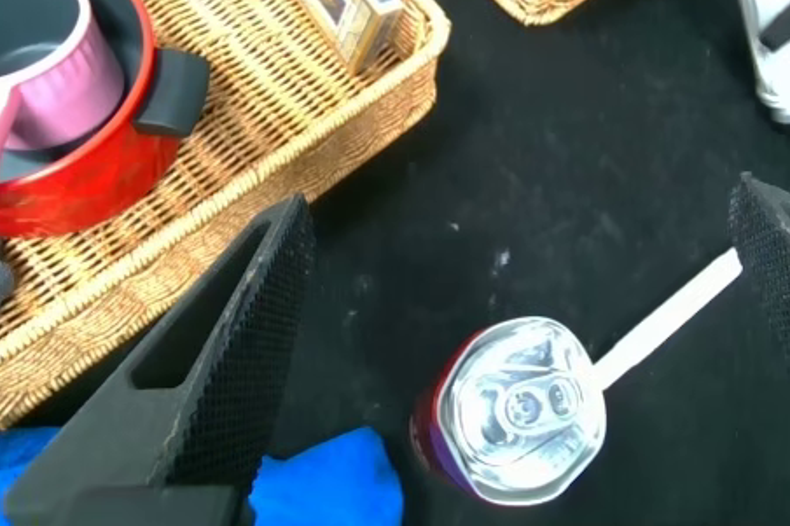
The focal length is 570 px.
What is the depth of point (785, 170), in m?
0.40
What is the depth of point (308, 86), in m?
0.36
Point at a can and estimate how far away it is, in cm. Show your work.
Pixel: (511, 411)
Opposite edges: (460, 486), (577, 340)
Apparent size = √((577 - 460)² + (486 - 340)²) = 187 px
True size ≈ 5.7 cm
Depth = focal length · true size / apparent size = 570 · 5.7 / 187 = 17.4 cm
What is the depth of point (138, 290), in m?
0.27
